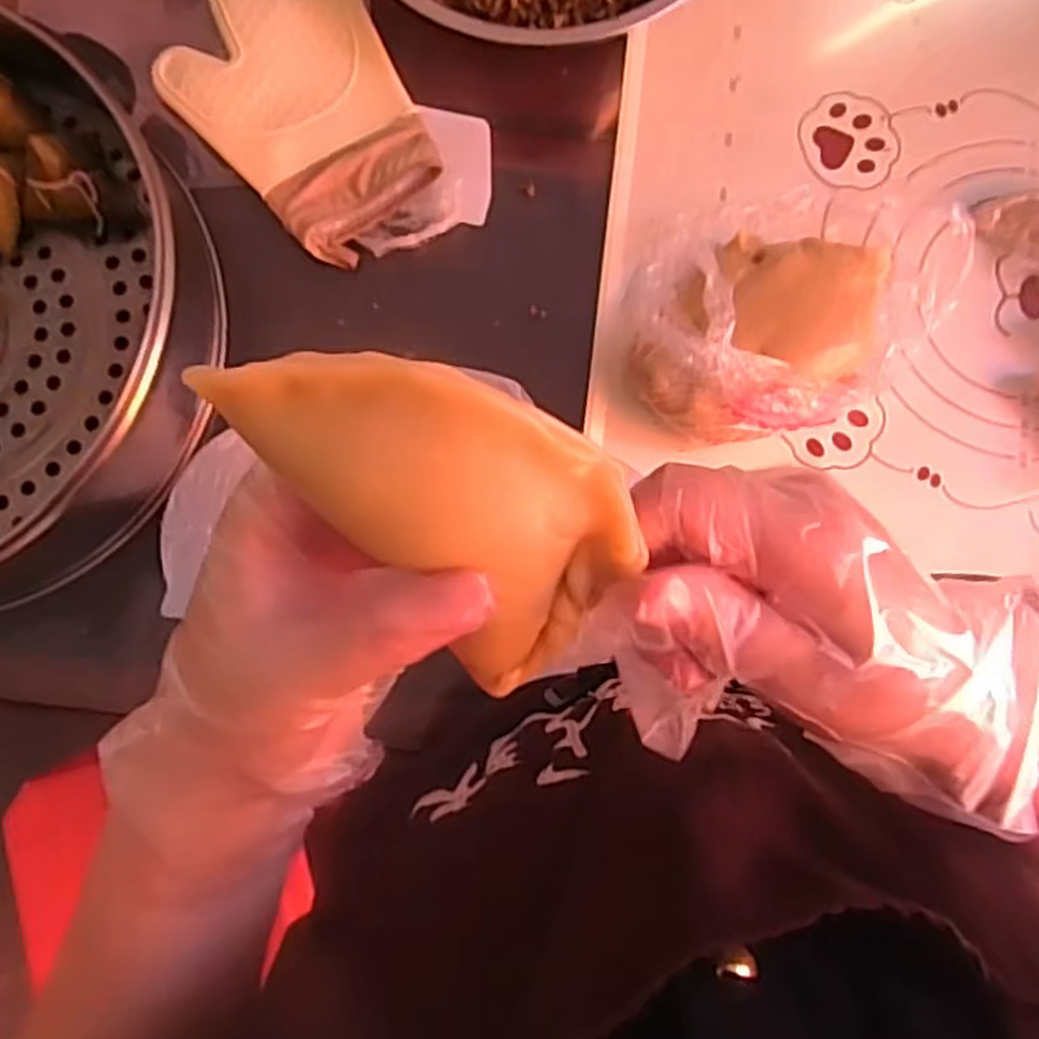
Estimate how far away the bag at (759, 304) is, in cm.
66.2
